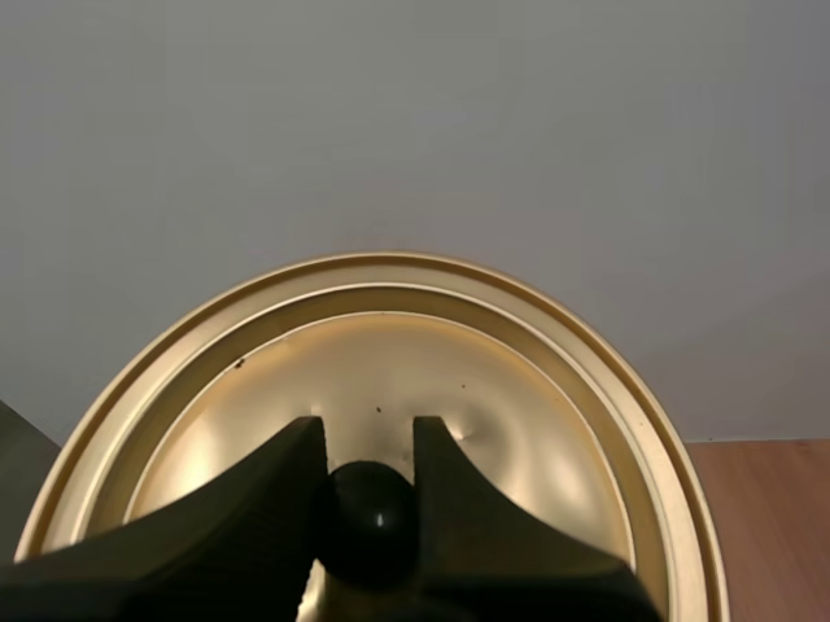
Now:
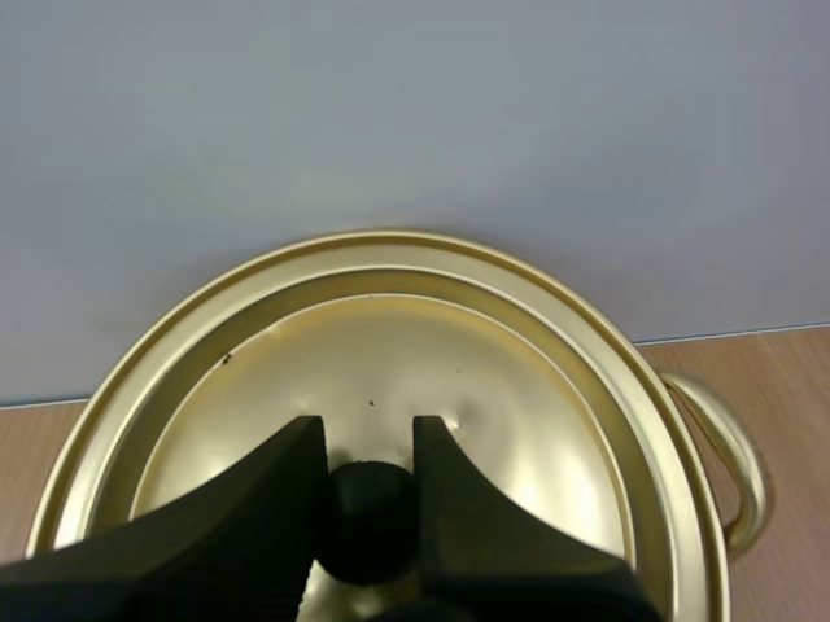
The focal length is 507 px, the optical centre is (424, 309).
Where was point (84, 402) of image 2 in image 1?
hidden
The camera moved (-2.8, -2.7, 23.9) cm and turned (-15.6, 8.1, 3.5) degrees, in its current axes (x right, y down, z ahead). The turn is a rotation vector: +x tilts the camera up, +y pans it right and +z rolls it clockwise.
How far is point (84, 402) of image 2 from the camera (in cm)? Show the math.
Same point in image 1: hidden, so can't triangulate
Depth ≈ 23.9 cm
